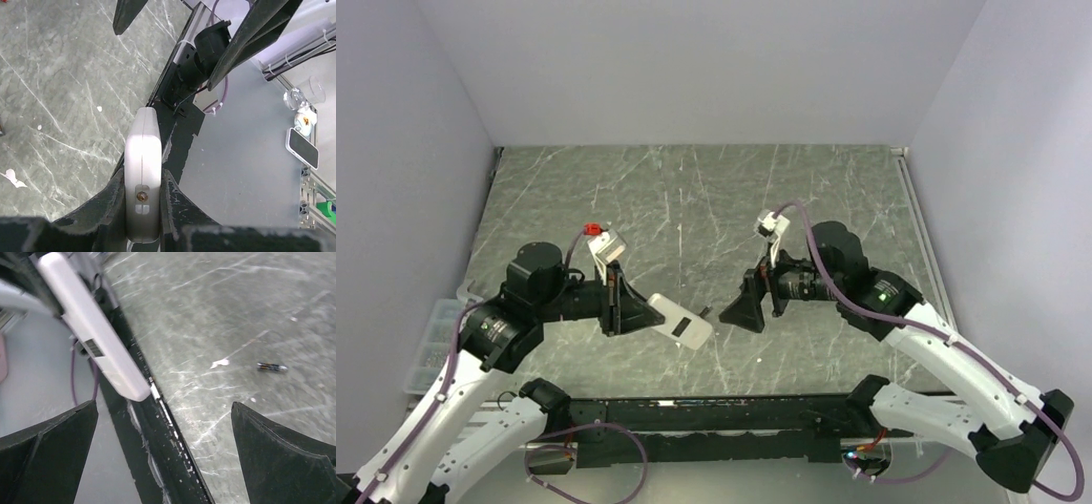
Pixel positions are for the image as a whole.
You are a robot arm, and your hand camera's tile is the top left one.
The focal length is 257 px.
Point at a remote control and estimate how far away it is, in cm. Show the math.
Pixel: (142, 156)
Edges: (124, 174), (161, 174)
Apparent size = 161 − 124 = 37 px
Physical size ≈ 1.6 cm
Distance = focal length × physical size / apparent size = 257 × 1.6 / 37 = 11.1 cm
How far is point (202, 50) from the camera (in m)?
0.470
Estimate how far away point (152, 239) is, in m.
0.115
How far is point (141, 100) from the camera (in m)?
0.505
